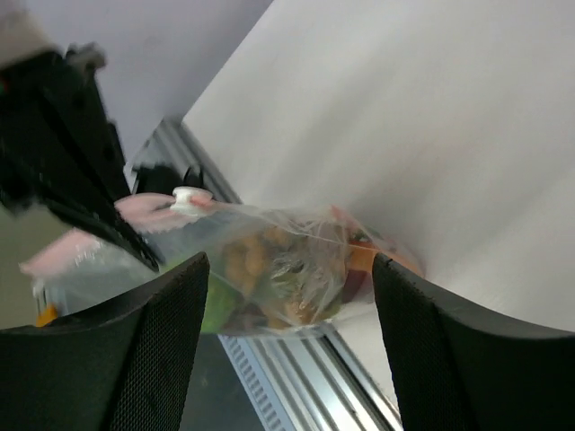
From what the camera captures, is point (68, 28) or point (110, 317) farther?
point (68, 28)

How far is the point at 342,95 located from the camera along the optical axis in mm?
491

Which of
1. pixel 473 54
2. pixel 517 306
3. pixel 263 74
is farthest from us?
pixel 263 74

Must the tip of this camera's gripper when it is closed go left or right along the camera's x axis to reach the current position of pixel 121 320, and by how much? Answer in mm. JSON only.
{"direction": "left", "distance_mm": 37}

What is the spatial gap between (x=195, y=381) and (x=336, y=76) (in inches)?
19.45

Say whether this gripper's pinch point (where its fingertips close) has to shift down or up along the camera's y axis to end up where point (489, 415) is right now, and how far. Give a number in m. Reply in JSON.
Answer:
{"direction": "down", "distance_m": 0.021}

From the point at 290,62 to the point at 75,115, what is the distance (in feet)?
1.42

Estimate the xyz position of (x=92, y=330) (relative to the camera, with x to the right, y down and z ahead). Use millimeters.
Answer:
(-38, 22, 67)

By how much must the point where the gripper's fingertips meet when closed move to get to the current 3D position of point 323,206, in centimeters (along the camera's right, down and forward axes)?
(4.4, -3.1, 31.8)

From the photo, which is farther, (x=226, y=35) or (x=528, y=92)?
(x=226, y=35)

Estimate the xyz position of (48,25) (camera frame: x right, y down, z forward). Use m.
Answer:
(-0.422, -0.334, 0.603)

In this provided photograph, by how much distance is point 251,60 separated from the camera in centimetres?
62.6

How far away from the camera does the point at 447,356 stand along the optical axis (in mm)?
80

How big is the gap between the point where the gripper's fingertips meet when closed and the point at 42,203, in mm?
149

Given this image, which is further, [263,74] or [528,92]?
[263,74]

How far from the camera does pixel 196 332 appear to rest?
13.1 centimetres

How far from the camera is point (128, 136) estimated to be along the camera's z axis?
807 millimetres

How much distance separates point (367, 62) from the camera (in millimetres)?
479

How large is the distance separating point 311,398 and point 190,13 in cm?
72.9

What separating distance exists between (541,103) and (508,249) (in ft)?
0.50

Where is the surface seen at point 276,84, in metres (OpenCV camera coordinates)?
(-0.025, -0.217, 0.572)

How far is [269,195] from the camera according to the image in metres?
0.53

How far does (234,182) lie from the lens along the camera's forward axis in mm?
575

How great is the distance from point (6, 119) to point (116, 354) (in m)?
0.17

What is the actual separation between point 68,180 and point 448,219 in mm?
346

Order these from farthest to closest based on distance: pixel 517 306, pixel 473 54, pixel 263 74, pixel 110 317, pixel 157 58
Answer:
pixel 157 58 → pixel 263 74 → pixel 473 54 → pixel 517 306 → pixel 110 317

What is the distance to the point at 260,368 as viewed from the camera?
46.5 centimetres
